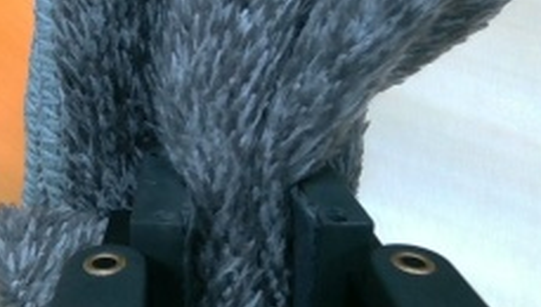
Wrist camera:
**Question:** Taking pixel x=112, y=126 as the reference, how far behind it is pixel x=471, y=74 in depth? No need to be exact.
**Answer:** The gap is 0.20 metres.

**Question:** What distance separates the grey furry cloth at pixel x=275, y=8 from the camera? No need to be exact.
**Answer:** Close to 0.07 metres.

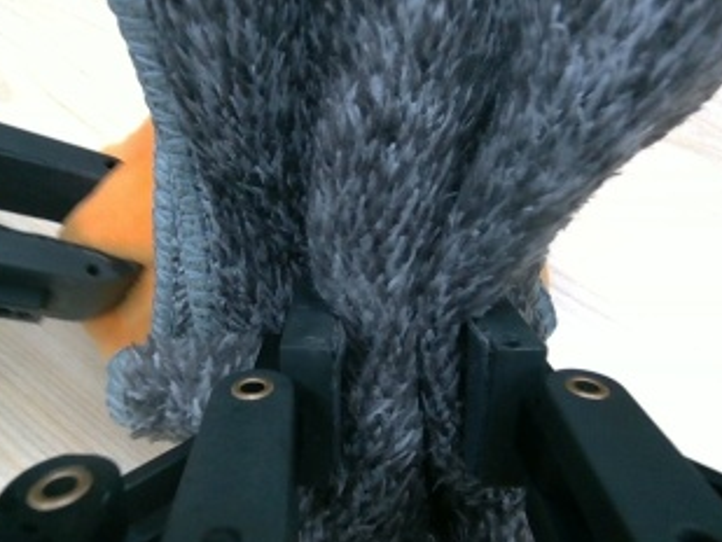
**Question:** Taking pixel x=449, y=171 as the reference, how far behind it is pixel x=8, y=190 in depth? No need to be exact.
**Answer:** The gap is 0.05 metres.

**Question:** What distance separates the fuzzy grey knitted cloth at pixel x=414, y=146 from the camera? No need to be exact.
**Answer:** Close to 0.07 metres.

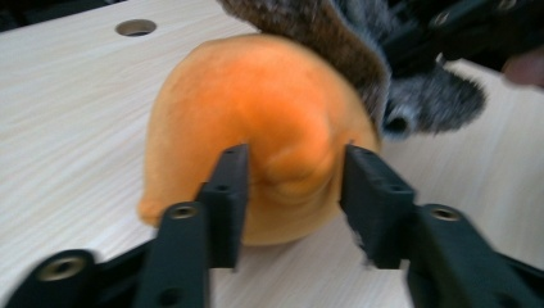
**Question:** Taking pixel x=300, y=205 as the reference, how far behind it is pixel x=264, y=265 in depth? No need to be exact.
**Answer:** The gap is 0.05 metres.

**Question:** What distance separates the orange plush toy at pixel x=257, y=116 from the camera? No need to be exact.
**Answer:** Close to 0.11 metres.

